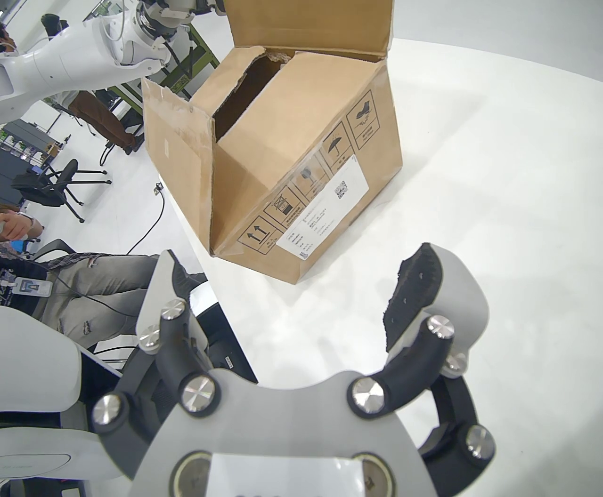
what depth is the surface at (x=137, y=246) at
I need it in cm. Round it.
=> Roughly 171 centimeters from the viewpoint.
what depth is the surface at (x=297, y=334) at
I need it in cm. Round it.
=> Roughly 31 centimeters from the viewpoint.
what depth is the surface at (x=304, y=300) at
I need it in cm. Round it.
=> Roughly 33 centimeters from the viewpoint.
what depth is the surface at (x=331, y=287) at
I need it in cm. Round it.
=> Roughly 31 centimeters from the viewpoint.
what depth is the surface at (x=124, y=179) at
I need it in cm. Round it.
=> Roughly 234 centimeters from the viewpoint.
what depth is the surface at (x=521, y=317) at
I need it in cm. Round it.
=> Roughly 20 centimeters from the viewpoint.
